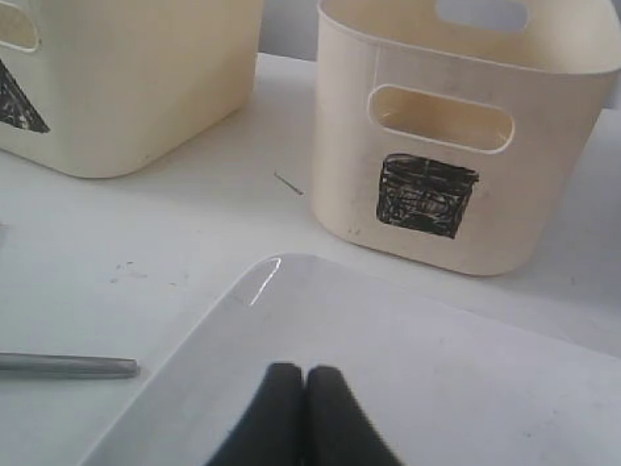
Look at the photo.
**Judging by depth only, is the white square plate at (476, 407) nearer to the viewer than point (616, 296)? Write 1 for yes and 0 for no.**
1

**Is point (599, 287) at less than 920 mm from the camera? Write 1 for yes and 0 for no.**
1

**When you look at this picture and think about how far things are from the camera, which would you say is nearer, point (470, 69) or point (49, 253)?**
Point (470, 69).

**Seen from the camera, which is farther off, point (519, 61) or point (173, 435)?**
Point (519, 61).

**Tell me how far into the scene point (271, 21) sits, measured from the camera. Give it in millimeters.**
Roughly 770 mm.

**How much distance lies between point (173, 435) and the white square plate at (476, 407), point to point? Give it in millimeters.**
Roughly 153 mm.

